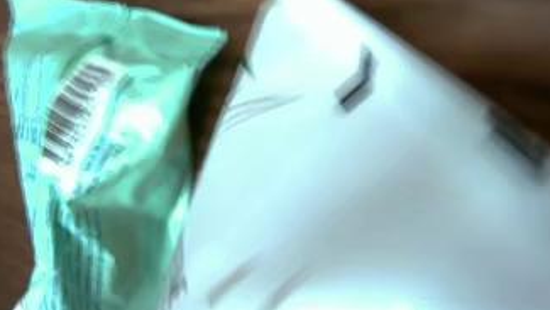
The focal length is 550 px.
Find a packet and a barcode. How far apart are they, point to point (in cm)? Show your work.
Packet: pixel (104, 58), depth ≈ 12.0 cm
Barcode: pixel (73, 104), depth ≈ 12.2 cm
Offset across the image ≈ 1.2 cm
Depth offset = 12.2 - 12.0 = 0.2 cm
Total distance = √(offset across the image² + depth offset²) = √(1.2² + 0.2²) = 1.2 cm
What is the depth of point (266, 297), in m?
0.095
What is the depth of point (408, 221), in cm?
9.0
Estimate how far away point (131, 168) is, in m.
0.127
